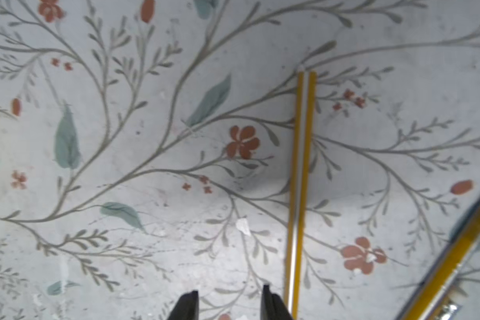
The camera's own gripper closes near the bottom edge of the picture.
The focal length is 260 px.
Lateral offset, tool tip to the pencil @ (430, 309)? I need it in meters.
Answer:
0.088 m to the right
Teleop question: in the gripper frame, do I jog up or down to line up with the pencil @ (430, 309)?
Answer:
down
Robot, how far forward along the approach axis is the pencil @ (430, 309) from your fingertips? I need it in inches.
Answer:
0.6 in
